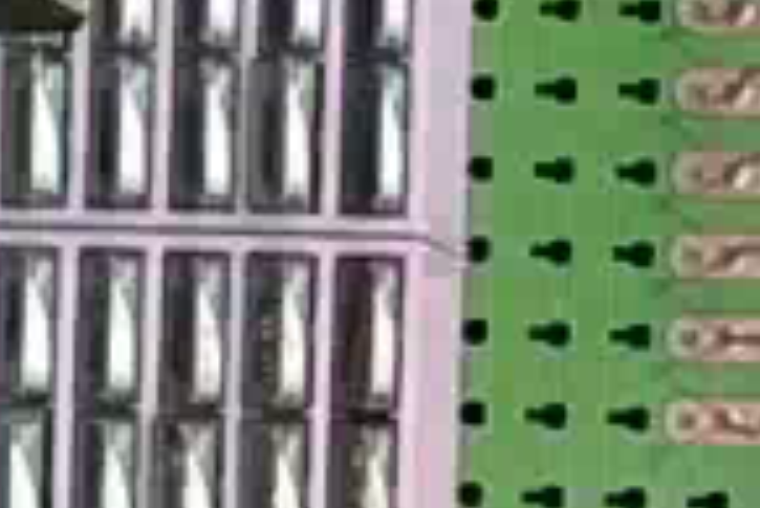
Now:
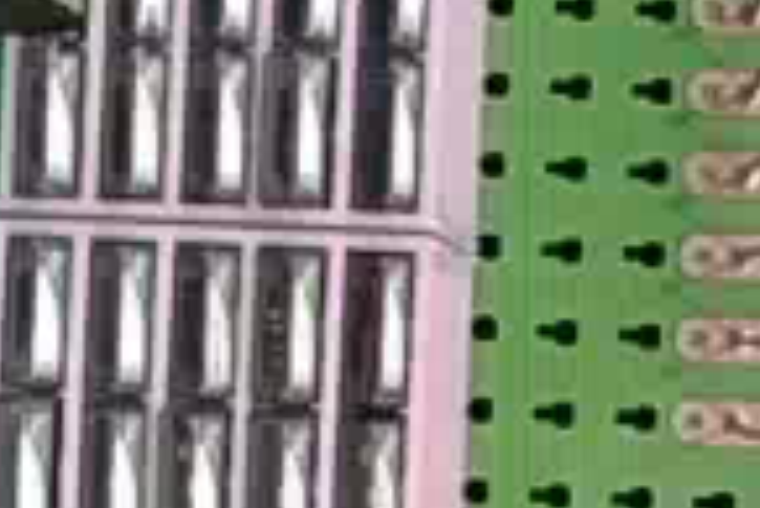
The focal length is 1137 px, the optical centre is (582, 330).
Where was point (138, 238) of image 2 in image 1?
[127, 246]
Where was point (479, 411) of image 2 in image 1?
[471, 414]
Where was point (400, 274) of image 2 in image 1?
[390, 279]
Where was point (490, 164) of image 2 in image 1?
[477, 168]
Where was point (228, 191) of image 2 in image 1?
[215, 197]
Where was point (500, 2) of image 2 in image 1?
[485, 5]
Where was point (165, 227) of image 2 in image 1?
[153, 236]
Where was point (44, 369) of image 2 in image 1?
[34, 379]
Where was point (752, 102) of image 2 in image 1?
[738, 100]
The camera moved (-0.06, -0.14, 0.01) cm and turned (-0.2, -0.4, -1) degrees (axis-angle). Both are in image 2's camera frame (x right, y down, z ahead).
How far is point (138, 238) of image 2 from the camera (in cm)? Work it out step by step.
In image 1: (127, 246)
Lens distortion: small
Without the rotation = (127, 246) rotated by (0.2, 0.4, 1) degrees = (138, 234)
Shift in y = 234 - 238 = -4 px, too small to triangulate
Depth ≈ 54.2 cm
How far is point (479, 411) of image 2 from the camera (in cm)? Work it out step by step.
In image 1: (471, 414)
Lens distortion: small
Without the rotation = (471, 414) rotated by (0.2, 0.4, 1) degrees = (478, 408)
Shift in y = 408 - 411 = -3 px, too small to triangulate
Depth ≈ 70.4 cm
